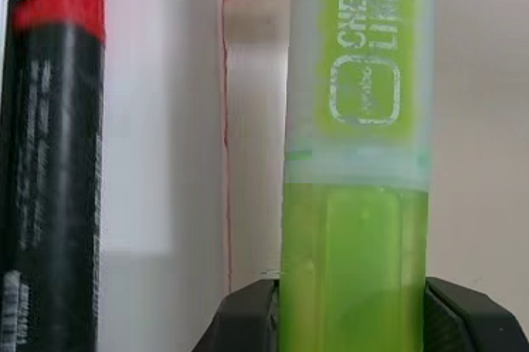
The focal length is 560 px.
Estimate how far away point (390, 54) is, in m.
0.10
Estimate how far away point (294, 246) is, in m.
0.10
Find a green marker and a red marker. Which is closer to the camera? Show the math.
Green marker: at (355, 165), depth ≈ 9.4 cm
Red marker: at (51, 195), depth ≈ 11.9 cm
Compare the depths: 9.4 < 11.9
Closer: green marker
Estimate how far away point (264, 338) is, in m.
0.08
